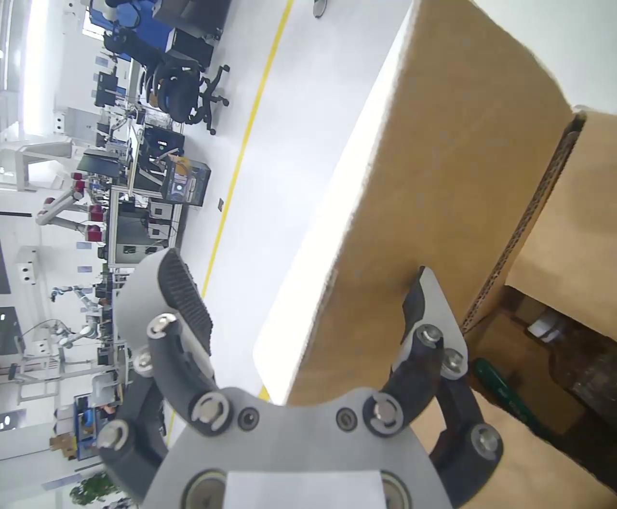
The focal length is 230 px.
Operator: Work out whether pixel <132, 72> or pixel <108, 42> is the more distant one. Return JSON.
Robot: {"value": "pixel <132, 72>"}
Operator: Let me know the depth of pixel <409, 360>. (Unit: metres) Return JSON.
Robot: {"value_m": 0.08}
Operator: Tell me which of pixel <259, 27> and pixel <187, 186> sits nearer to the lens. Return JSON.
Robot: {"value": "pixel <259, 27>"}
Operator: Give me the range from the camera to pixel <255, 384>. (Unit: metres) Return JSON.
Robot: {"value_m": 1.80}
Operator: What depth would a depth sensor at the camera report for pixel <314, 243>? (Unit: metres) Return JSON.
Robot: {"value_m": 0.50}
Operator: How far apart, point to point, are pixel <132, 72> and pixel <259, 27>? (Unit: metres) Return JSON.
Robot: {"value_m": 2.58}
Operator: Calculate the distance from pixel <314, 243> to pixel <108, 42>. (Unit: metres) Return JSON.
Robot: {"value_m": 3.09}
